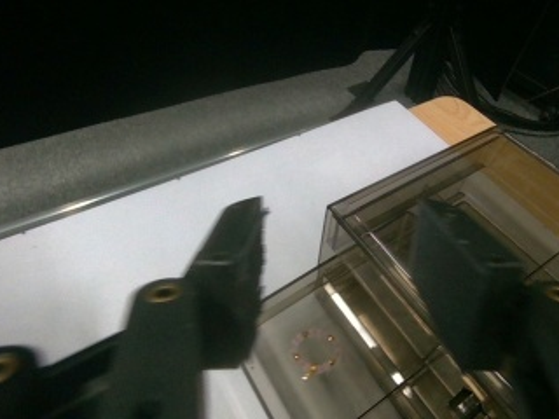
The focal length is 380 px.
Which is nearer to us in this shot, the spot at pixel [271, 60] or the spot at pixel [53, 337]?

The spot at pixel [53, 337].

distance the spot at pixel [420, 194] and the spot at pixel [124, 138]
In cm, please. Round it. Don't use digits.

One hundred fifteen centimetres.

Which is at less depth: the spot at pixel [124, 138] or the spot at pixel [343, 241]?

The spot at pixel [343, 241].

